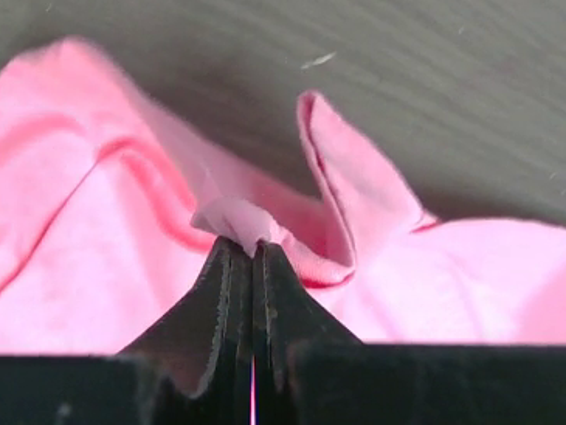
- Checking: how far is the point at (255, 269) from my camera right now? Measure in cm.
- About 11.6 centimetres.
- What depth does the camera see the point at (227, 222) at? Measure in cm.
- About 14.7 centimetres.
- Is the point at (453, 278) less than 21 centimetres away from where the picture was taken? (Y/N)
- N.
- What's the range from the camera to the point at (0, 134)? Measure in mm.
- About 286 millimetres.
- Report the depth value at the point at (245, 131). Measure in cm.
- About 35.2 centimetres.
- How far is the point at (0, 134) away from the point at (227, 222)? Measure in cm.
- About 19.0 centimetres.
